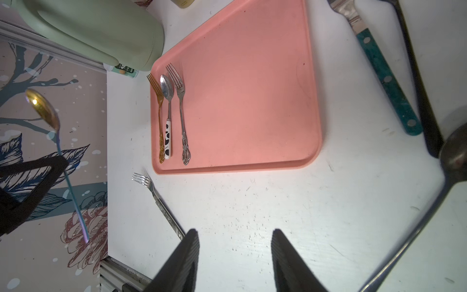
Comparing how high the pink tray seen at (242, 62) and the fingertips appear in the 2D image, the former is higher.
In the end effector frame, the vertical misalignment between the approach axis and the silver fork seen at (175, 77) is 4.8 cm up.
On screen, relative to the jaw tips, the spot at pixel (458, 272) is lower.
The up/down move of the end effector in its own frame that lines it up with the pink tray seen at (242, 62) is 8.0 cm up.
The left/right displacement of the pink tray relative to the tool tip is 1.2 cm to the right.
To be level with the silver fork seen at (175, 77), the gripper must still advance 33.4 cm.
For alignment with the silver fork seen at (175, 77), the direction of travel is left.
